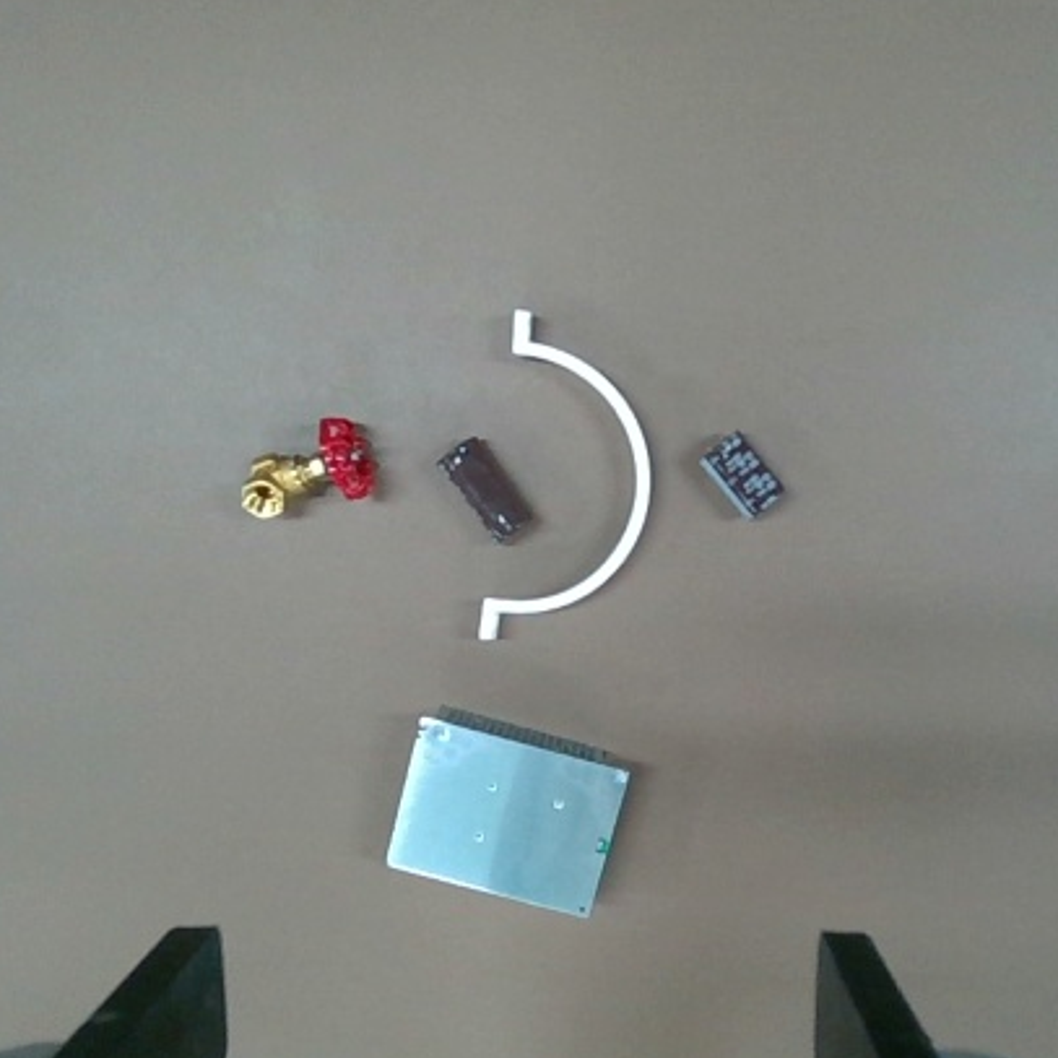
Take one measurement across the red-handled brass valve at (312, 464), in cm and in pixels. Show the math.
Physical size ~ 7.4 cm
Endpoints: (248, 479), (369, 452)
Size in the image = sqrt((369 - 248)**2 + (479 - 452)**2) = 124 px
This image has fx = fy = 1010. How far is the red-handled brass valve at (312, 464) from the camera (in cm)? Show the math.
Depth = focal length * physical size / size in the image = 1010 * 7.4 / 124 = 60.3 cm
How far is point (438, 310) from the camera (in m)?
0.61
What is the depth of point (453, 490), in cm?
62.8
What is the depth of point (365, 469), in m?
0.60
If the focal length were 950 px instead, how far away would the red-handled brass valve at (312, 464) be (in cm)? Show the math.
Depth = focal length * physical size / size in the image = 950 * 7.4 / 124 = 56.7 cm
